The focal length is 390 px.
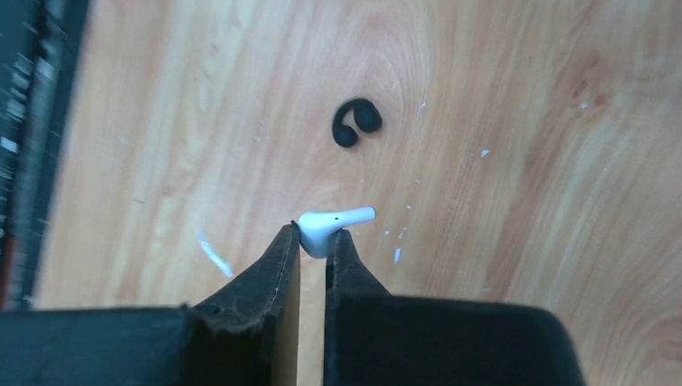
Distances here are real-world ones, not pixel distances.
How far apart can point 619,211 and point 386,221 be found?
0.115 m

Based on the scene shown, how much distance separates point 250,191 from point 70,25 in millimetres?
151

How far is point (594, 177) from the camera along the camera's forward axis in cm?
19.6

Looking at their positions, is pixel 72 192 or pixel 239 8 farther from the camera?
pixel 72 192

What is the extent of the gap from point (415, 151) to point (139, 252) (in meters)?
0.175

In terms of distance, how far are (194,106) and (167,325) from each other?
20.8 cm

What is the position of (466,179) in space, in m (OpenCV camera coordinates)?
(0.065, -0.007, 0.204)

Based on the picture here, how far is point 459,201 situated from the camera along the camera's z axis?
206mm

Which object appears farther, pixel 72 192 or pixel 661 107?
pixel 72 192

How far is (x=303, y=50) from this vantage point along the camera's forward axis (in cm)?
20.8

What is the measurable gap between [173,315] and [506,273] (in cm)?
20.3

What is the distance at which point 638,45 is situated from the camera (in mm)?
188

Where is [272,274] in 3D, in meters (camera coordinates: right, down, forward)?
(-0.017, 0.020, 0.097)

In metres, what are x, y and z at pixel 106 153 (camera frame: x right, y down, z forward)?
(-0.143, -0.024, 0.229)

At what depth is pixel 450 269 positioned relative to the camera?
0.210 metres

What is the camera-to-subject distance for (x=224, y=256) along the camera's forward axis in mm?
226

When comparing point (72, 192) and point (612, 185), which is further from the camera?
point (72, 192)

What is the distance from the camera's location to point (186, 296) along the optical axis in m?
0.232

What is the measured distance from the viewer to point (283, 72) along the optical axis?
8.28 inches

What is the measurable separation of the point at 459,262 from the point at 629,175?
9.2cm

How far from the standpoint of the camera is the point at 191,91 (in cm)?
21.8
